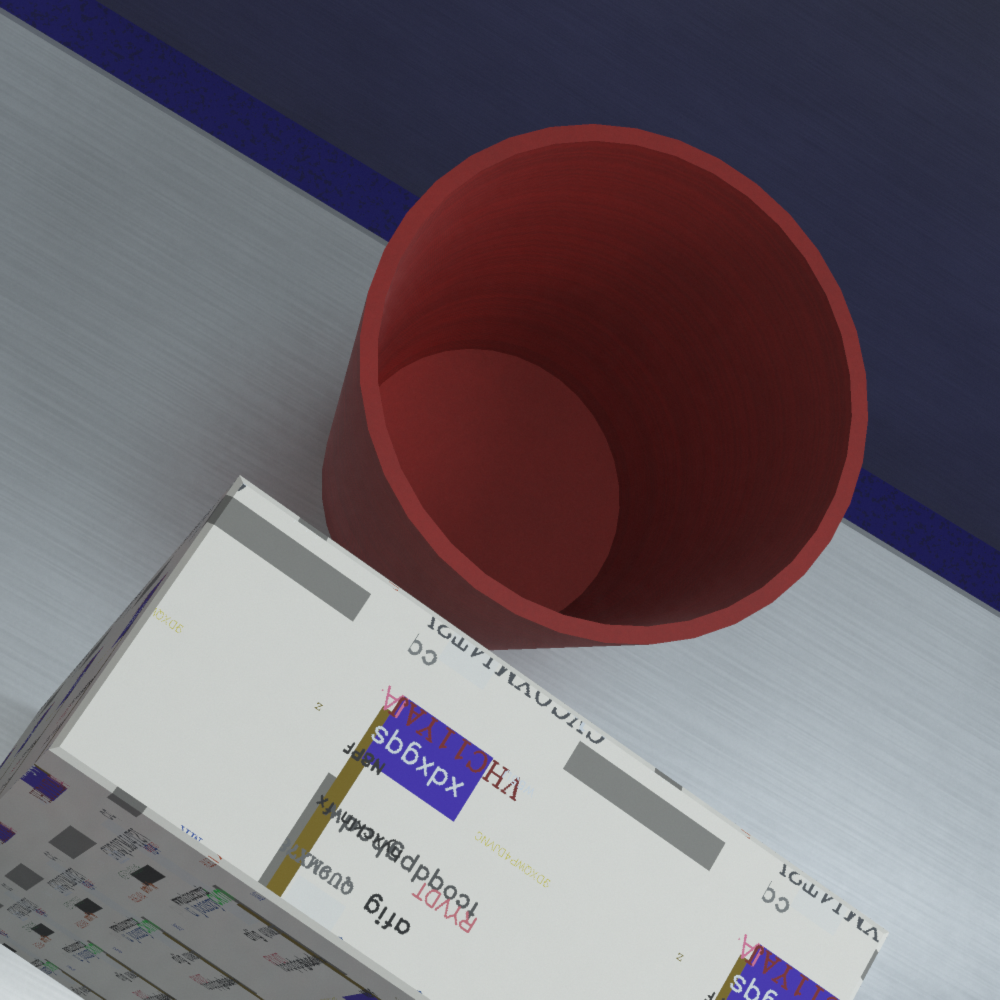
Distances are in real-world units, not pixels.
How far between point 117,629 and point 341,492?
0.12 metres

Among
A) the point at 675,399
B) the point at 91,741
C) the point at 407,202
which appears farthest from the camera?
the point at 407,202

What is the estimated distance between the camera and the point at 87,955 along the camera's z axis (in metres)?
0.40

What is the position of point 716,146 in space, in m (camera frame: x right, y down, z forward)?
(0.088, -0.144, 1.037)

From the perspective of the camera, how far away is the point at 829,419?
0.44 meters

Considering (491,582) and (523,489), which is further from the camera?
(523,489)

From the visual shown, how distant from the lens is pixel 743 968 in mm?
297

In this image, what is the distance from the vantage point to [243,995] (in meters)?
0.35

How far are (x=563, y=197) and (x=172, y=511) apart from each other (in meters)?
0.10

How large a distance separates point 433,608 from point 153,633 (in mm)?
165

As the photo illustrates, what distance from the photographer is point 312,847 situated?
0.937 feet

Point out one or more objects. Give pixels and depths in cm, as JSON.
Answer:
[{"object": "cup", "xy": [596, 396], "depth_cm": 50.2}]

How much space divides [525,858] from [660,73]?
748mm

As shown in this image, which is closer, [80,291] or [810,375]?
[810,375]

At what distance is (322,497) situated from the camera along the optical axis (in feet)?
1.60

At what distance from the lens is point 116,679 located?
11.15 inches

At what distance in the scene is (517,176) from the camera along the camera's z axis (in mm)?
434

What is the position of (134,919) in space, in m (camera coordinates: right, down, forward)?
(-0.050, 0.057, 0.347)
